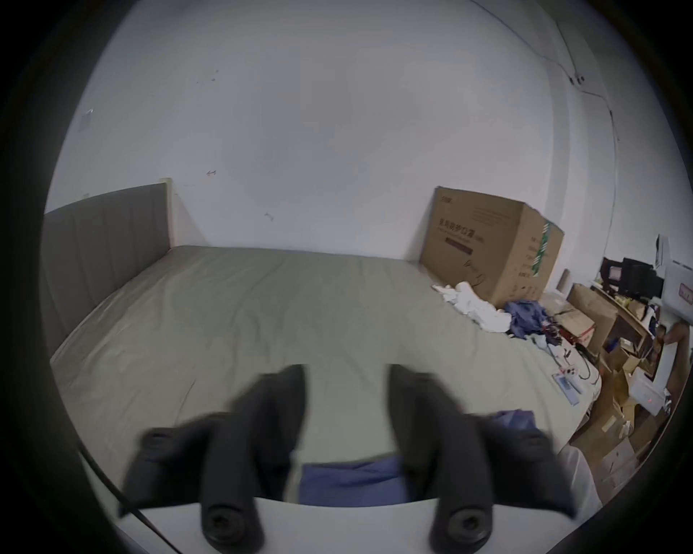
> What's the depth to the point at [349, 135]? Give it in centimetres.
87.2 centimetres
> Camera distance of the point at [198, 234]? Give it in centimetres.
91.6 centimetres
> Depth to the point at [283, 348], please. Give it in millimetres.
430 millimetres
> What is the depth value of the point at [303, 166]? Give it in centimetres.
90.0 centimetres
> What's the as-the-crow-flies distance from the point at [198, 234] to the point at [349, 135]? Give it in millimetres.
955 millimetres
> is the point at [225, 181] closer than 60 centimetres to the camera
No
